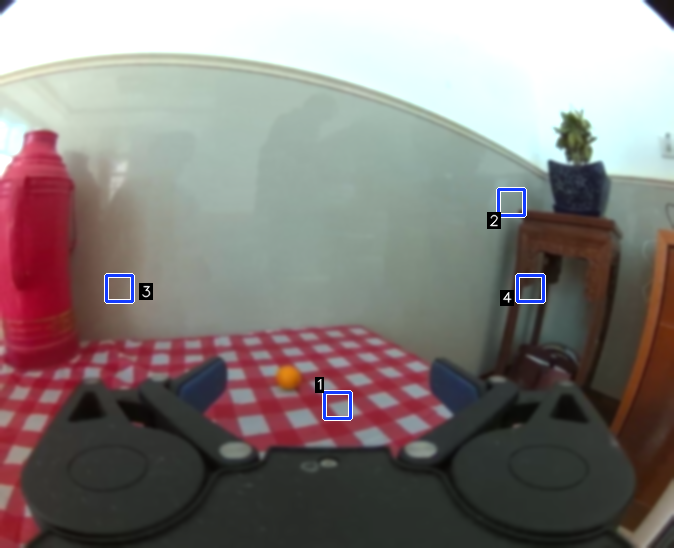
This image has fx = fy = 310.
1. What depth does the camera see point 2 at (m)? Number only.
0.922
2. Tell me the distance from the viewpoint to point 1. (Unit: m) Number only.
0.365
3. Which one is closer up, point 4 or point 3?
point 3
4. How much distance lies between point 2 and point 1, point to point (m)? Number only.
0.935
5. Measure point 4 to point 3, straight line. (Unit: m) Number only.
1.225
